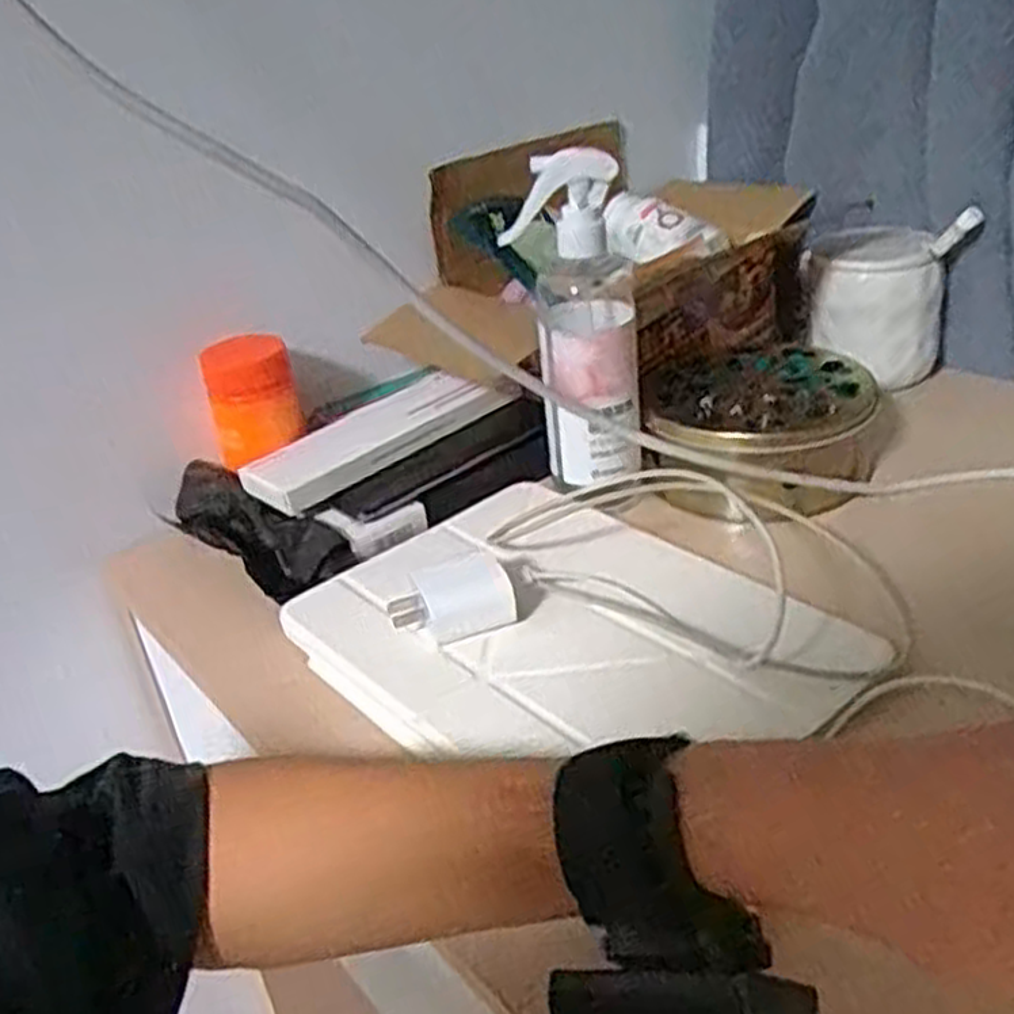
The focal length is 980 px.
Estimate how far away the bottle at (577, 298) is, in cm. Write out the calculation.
Opposite edges: (551, 154), (592, 485)
Actual size: about 18.6 cm
Size in pixels = sqrt((592 - 551)^2 + (485 - 154)^2) = 334 px
Distance from the camera = focal length * actual size / size in pixels = 980 * 18.6 / 334 = 54.6 cm
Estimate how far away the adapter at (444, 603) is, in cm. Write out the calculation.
Opposite edges: (390, 620), (511, 580)
Actual size: about 6.2 cm
Size in pixels = sqrt((511 - 390)^2 + (620 - 580)^2) = 127 px
Distance from the camera = focal length * actual size / size in pixels = 980 * 6.2 / 127 = 47.8 cm
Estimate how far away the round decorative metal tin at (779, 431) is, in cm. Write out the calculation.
Opposite edges: (644, 425), (881, 425)
Actual size: about 14.5 cm
Size in pixels = 881 - 644 = 237 px
Distance from the camera = focal length * actual size / size in pixels = 980 * 14.5 / 237 = 60.0 cm
